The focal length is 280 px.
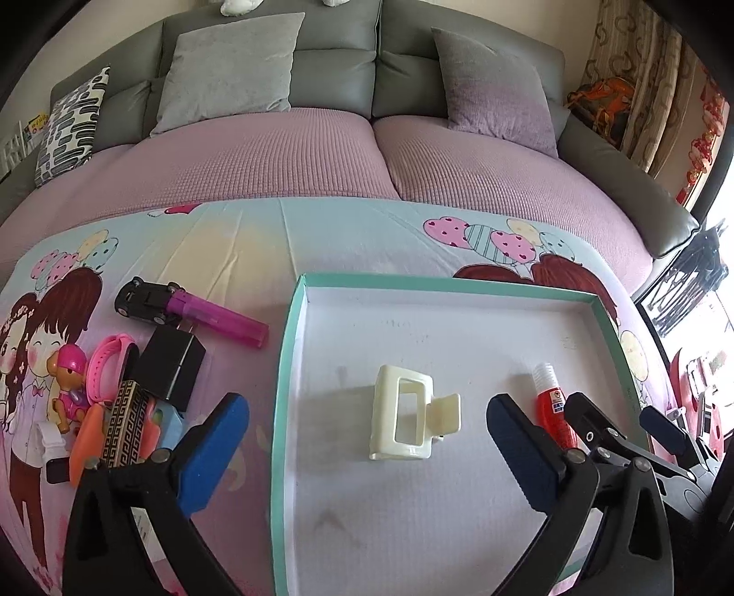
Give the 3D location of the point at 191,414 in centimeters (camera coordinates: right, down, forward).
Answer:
(-12.0, 6.8, 15.8)

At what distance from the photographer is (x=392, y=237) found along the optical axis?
275mm

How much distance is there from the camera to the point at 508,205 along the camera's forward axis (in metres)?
0.40

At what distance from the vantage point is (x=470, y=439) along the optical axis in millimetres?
165

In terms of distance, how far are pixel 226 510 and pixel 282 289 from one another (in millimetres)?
172

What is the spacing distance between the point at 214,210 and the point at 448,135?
54.1 centimetres

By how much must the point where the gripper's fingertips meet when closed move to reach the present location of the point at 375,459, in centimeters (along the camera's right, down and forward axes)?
(0.6, 5.1, 2.3)

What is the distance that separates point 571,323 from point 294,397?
10.37 inches

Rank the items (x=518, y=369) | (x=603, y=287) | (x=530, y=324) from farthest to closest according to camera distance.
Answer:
(x=603, y=287) > (x=530, y=324) > (x=518, y=369)

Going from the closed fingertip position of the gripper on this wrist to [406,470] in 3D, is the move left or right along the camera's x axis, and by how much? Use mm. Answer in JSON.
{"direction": "right", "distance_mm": 25}

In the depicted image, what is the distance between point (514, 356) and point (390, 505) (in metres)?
0.15

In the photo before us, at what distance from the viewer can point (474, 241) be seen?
11.40 inches

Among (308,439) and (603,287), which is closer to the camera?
(308,439)

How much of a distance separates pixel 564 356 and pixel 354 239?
9.04 inches

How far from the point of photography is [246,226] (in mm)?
266

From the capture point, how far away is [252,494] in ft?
0.45

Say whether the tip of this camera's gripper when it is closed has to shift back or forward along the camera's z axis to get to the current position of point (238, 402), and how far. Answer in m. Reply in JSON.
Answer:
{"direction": "back", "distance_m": 0.032}

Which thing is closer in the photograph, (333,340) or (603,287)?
(333,340)

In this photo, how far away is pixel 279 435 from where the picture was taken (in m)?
0.14

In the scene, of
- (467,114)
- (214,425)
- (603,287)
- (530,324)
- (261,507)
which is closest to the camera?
(214,425)

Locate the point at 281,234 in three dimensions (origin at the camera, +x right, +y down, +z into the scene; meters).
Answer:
(-0.083, -0.081, 0.262)

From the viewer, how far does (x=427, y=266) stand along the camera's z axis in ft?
0.83

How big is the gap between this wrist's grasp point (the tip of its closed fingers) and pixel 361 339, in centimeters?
7.4

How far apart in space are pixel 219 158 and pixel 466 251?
0.42 meters

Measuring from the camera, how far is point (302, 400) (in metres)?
0.17

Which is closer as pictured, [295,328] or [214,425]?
[214,425]

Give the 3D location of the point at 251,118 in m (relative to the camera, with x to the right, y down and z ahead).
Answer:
(-0.267, -0.463, 0.502)
